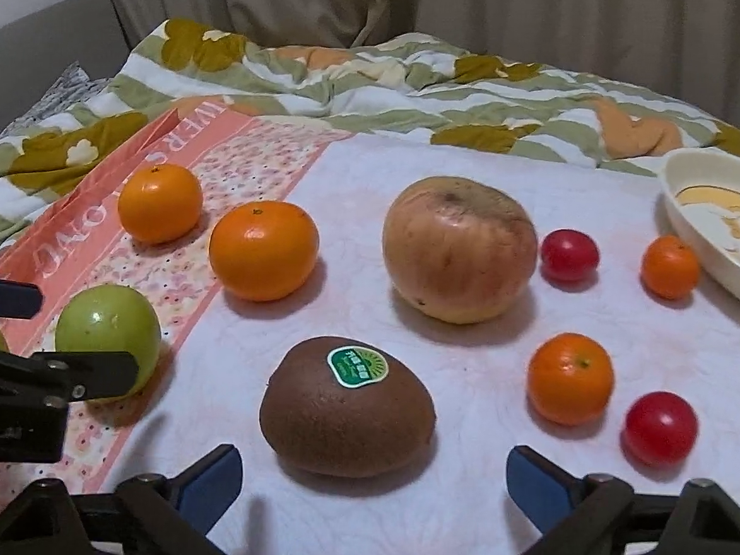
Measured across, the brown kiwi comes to 6.2 centimeters.
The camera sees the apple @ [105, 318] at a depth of 18.2 centimeters.
